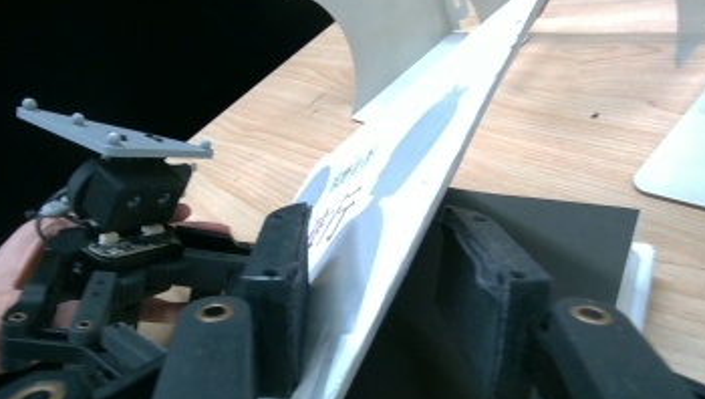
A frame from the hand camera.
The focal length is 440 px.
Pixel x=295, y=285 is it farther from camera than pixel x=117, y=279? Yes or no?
no
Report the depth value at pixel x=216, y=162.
17.7 in
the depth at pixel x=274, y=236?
3.5 in
